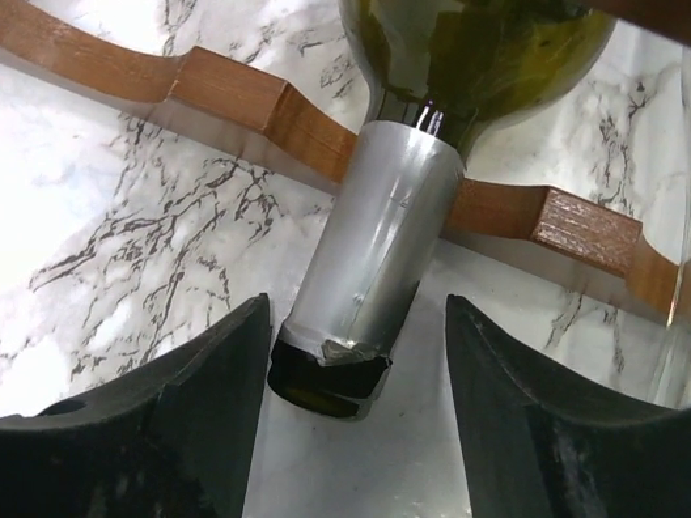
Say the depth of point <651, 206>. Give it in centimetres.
approximately 16.7 centimetres
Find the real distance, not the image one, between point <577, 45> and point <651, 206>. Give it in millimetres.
approximately 82 millimetres
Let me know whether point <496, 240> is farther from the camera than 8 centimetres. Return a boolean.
true
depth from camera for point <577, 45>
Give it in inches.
approximately 4.4 inches
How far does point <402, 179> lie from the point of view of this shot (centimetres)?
approximately 11.9 centimetres
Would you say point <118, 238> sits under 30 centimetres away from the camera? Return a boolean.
true
